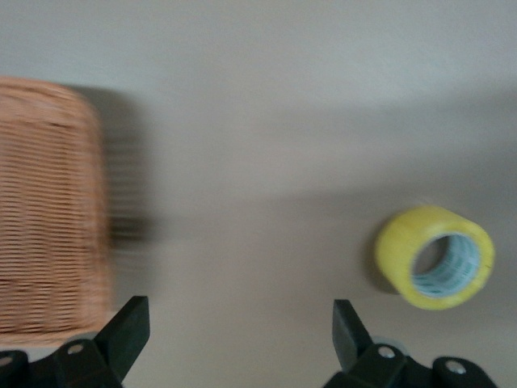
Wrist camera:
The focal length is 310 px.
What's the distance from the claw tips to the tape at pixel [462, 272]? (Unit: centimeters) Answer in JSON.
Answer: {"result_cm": 30.2}
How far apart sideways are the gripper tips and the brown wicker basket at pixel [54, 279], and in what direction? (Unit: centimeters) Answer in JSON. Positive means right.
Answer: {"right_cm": -21.6}
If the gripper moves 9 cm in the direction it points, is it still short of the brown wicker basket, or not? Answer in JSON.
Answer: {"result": true}
